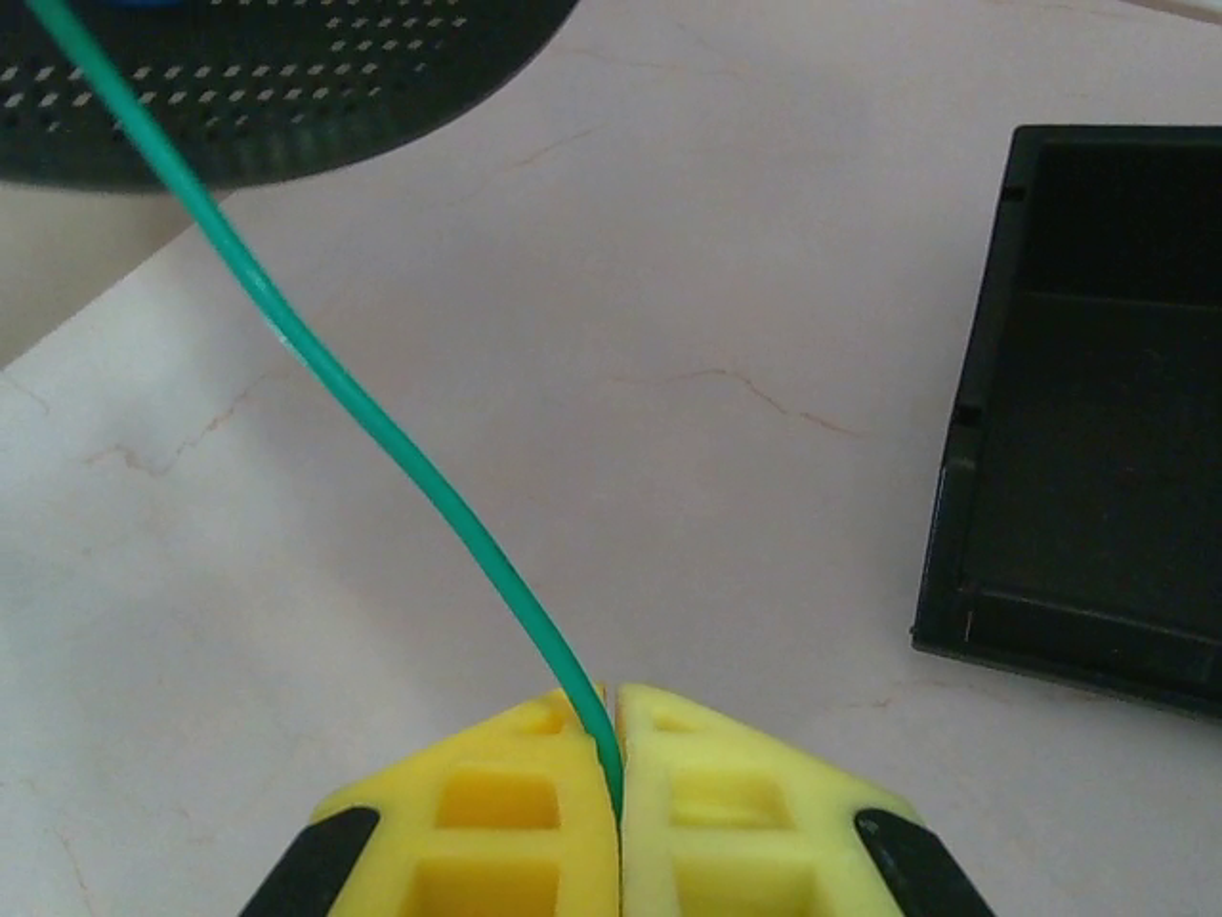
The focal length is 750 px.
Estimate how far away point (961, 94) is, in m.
0.386
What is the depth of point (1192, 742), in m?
0.227
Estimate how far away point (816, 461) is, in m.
0.310
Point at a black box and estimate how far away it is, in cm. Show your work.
Location: (1075, 554)
Edges: (1067, 127), (1067, 679)
Span in the image = 679 - 127 = 552 px
Real span ≈ 18.3 cm
Distance = focal length × real span / span in the image = 750 × 18.3 / 552 = 24.9 cm
